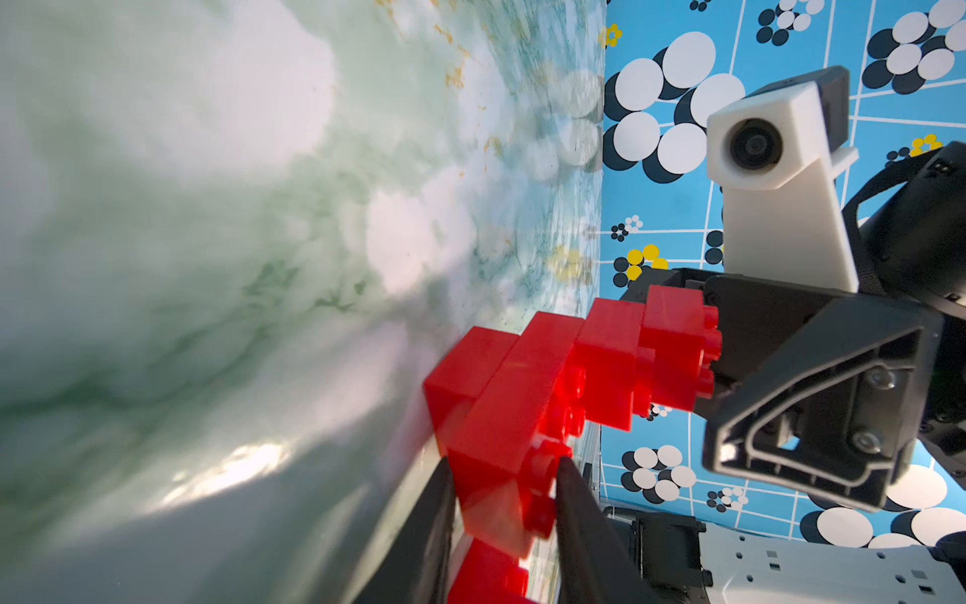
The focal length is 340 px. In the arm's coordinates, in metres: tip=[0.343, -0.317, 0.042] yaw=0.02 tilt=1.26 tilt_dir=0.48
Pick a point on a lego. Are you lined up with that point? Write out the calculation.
Lego: pixel (522, 397)
Where the gripper would land if it went straight down: (418, 458)
Offset right in the image ≈ 0.002 m
Offset up in the image ≈ 0.020 m
Image right, in the arm's axes = (cos(yaw), sin(yaw)) = (cos(0.02), sin(0.02)) = (1.000, 0.020)
Image up, in the arm's axes = (-sin(yaw), cos(yaw)) = (-0.020, 1.000)
Move = offset right * image right + offset up * image up = 0.002 * (1.000, 0.020) + 0.020 * (-0.020, 1.000) = (0.002, 0.020) m
Target = tip + move = (0.343, -0.317) + (0.002, 0.020) = (0.345, -0.297) m
Distance to move = sqrt(0.002^2 + 0.020^2) = 0.02010 m
Lined up (within 0.02 m)? 0.02010 >= 0.02, so no
